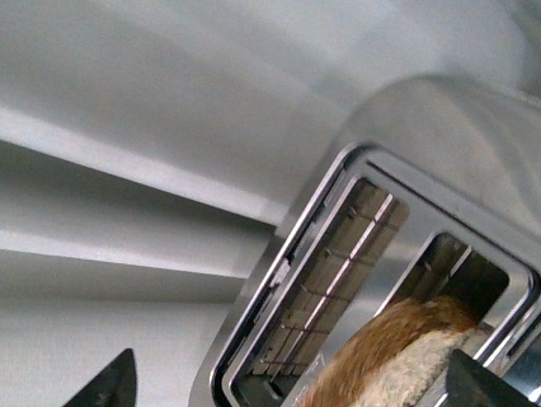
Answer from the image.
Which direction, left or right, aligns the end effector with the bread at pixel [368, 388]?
Right
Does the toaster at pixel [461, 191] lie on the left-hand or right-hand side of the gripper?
Right
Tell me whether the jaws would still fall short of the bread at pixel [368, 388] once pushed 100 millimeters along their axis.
No
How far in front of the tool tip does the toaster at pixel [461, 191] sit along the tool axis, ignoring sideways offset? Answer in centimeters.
Approx. 11.2 centimeters
